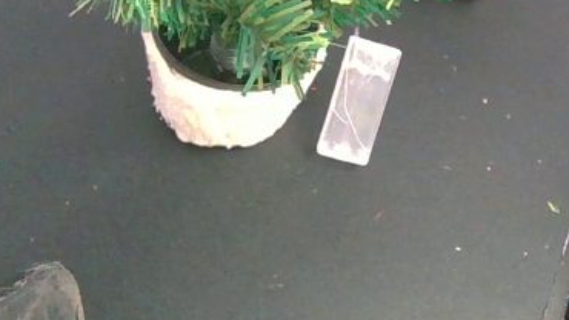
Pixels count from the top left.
Input: Would moving the gripper ahead by 0.5 m leave its fingertips short of the white pot seen at column 208, row 113?
A. No B. Yes
Output: A
Input: How should the gripper move laterally to back off from the white pot seen at column 208, row 113: to the right or to the left?
A. left B. right
Output: B
